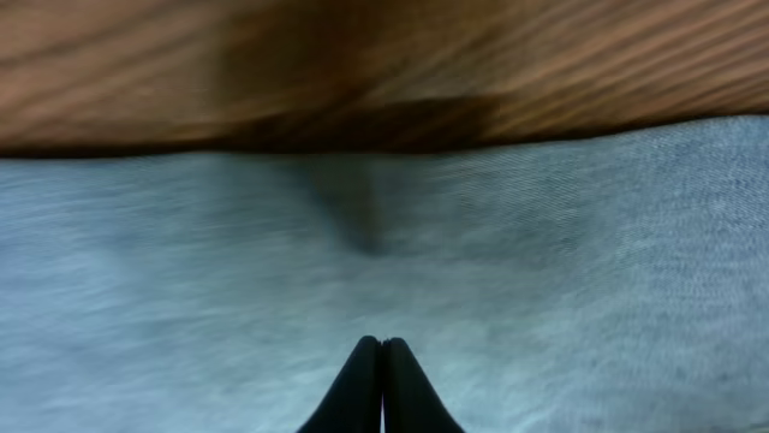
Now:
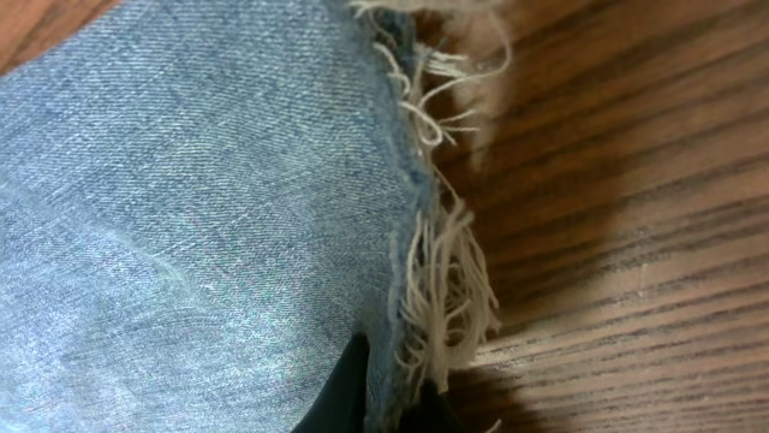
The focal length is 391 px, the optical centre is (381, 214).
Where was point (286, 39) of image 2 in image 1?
out of view
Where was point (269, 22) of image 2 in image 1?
out of view
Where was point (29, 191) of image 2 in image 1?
out of view
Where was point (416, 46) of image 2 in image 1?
out of view
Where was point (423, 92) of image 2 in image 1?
out of view
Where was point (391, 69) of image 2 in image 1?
out of view
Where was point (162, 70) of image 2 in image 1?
out of view
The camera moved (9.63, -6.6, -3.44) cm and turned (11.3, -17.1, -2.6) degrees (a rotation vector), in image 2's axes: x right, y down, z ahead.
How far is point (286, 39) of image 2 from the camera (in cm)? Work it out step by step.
In image 1: out of view, so can't triangulate
Estimated depth: about 6.8 cm
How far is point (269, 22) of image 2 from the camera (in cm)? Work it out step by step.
In image 1: out of view, so can't triangulate
Estimated depth: about 6.7 cm
